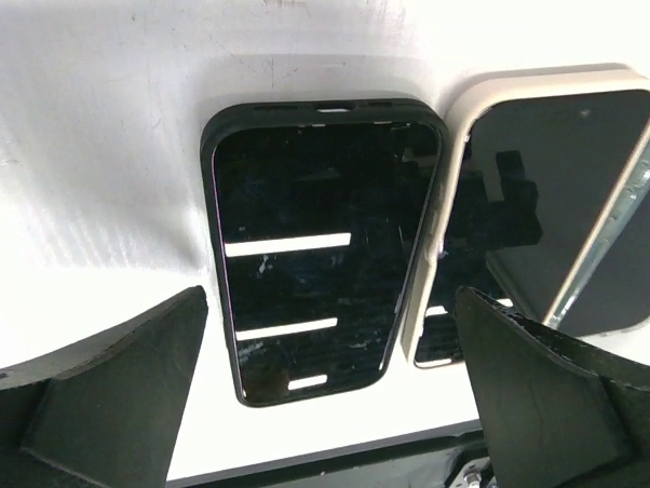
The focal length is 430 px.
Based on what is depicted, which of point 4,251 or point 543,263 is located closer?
point 4,251

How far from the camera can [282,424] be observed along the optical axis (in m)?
0.25

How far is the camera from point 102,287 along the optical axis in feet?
0.50

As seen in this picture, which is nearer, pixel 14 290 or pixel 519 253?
pixel 14 290

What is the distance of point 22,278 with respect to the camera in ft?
0.46

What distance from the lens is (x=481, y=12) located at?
0.377 feet

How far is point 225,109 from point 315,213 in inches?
1.63

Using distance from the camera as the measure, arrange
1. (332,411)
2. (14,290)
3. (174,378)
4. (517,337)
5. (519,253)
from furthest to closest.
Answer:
(332,411), (519,253), (14,290), (174,378), (517,337)

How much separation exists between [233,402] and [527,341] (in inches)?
6.69

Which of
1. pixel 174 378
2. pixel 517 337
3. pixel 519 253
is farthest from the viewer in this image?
pixel 519 253

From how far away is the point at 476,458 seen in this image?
335mm

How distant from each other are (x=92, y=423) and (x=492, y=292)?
6.36 inches

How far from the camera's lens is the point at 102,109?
0.11 m

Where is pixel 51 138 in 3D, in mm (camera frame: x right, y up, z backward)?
(-73, 28, -114)

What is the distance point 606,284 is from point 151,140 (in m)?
0.21

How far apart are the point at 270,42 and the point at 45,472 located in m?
0.10

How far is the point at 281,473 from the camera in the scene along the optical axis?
0.973ft

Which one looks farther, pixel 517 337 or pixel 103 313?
pixel 103 313

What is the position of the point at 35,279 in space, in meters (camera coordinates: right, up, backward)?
(-0.097, -0.012, -0.143)

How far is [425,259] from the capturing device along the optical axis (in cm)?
16.5

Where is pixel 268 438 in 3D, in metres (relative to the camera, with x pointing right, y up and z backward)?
(-0.034, -0.119, -0.257)

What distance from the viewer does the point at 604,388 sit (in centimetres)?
6.5

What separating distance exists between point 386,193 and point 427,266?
0.04m
